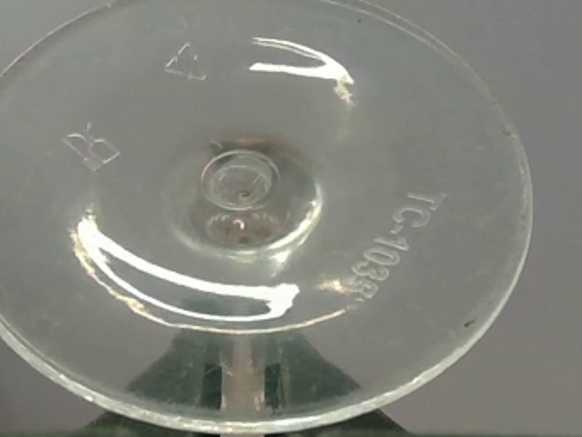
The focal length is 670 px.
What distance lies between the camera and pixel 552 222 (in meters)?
0.586

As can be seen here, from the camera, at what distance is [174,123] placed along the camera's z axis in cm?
8.7

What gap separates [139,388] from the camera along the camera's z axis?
0.216 feet

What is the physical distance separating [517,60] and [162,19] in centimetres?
52.7

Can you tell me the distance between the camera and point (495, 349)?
636 mm

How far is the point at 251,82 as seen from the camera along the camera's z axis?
0.088 meters

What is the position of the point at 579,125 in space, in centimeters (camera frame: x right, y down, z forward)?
(23.3, -7.5, 55.7)

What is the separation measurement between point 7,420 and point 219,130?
103.8 centimetres

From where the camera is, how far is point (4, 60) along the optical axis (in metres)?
0.806

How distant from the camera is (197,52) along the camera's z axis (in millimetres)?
88

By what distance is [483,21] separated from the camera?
567 millimetres

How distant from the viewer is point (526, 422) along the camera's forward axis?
2.103ft

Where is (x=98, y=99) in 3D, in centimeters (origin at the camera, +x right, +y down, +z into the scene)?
(-2.5, -1.5, 8.6)

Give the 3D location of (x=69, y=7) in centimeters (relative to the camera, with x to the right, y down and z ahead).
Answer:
(-24.9, -23.6, 74.3)
